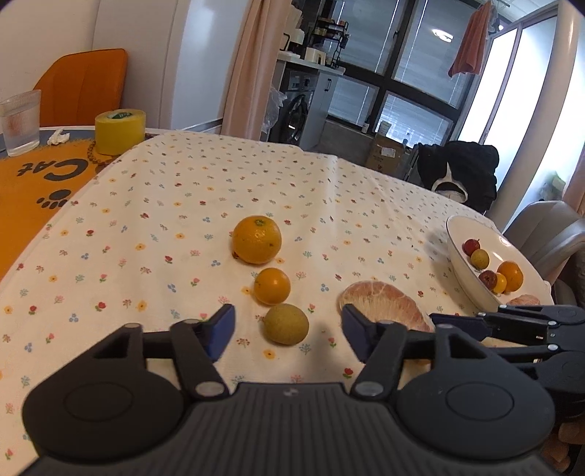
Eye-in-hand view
[request] What would you say the width of the small green fruit at pixel (286, 324) is, in centimeters?
[reply] It's about 2.9 cm across.
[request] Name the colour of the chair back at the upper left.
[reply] The chair back is orange.
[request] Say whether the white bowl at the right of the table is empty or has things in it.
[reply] Has things in it
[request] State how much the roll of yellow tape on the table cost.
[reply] I can't tell what the roll of tape cost from a photo.
